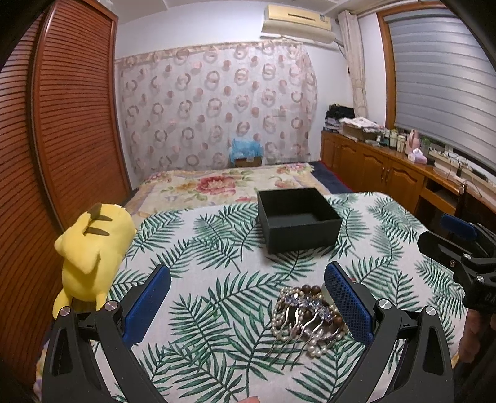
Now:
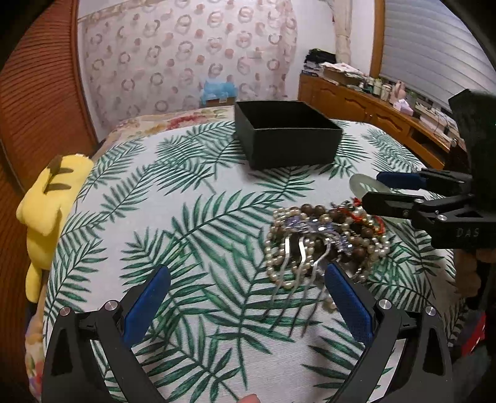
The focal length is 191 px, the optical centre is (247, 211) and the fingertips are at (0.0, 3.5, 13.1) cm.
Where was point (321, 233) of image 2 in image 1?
[310, 307]
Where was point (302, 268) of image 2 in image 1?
[294, 329]
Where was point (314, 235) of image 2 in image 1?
[305, 308]
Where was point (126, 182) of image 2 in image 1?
[170, 253]
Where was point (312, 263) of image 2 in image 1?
[301, 326]
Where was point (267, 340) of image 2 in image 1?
[266, 371]
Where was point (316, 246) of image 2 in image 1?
[305, 315]
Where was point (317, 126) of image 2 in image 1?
[321, 218]
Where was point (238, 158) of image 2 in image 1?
[259, 242]
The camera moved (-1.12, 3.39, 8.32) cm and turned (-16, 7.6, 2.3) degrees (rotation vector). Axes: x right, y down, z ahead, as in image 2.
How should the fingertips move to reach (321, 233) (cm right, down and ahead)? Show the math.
Match in image 1: (310, 307)
Lens distortion: too large to triangulate
Depth by eye ~ 14.5 cm
Right of the camera ~ 5.9 cm
Down from the camera ~ 1.8 cm
From the fingertips = (right, down, depth) - fingertips = (5.9, 1.8, 14.5) - (0.0, 3.5, 13.1) = (5.9, -1.7, 1.4) cm
Would the fingertips close on that exact spot? no
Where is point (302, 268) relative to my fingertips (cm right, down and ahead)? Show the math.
Match in image 1: (294, 329)
Lens distortion: too large to triangulate
Depth by eye ~ 13.9 cm
Right of the camera ~ 4.2 cm
Down from the camera ~ 4.5 cm
From the fingertips = (right, down, depth) - fingertips = (4.2, 4.5, 13.9) - (0.0, 3.5, 13.1) = (4.2, 1.0, 0.8) cm
Would the fingertips close on that exact spot? maybe
